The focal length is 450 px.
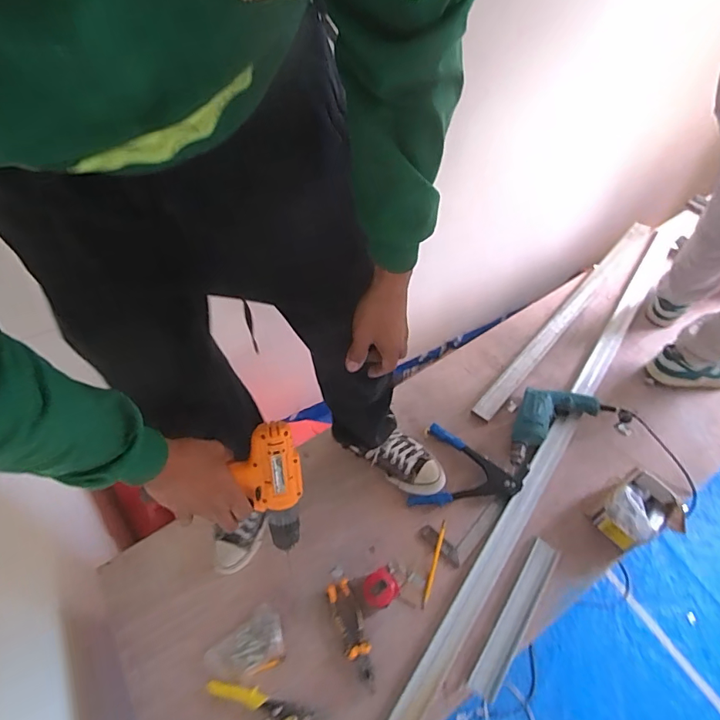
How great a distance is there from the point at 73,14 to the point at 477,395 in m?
1.085

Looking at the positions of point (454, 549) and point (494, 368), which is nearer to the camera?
point (454, 549)

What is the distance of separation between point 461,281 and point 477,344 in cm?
86.5

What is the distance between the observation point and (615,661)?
4.405ft

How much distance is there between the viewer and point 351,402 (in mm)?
754

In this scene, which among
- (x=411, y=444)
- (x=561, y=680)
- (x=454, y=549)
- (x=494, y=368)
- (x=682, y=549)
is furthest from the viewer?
(x=682, y=549)

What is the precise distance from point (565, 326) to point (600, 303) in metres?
0.145

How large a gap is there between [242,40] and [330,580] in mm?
929

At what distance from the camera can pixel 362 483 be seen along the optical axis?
3.464 feet

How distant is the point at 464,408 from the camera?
113.8 centimetres

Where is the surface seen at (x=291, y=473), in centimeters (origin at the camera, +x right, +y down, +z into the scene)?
(-9.4, 15.6, 61.7)

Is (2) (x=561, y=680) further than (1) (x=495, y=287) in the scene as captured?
No

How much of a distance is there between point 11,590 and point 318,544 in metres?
0.575

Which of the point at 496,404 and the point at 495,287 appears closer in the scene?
the point at 496,404

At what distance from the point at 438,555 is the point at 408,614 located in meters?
0.126

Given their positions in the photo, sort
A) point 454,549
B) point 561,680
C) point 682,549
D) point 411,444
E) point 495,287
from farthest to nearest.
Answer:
point 495,287 → point 682,549 → point 561,680 → point 411,444 → point 454,549

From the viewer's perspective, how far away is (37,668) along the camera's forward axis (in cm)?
80.9

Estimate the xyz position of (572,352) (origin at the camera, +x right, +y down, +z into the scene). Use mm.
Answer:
(572, -20, 1212)

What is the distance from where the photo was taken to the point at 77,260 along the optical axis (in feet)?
1.597

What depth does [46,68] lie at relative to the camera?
0.648 ft

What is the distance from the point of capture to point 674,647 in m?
1.326

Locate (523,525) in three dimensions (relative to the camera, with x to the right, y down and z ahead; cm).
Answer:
(34.6, 34.9, 95.1)

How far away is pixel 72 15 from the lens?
7.03 inches
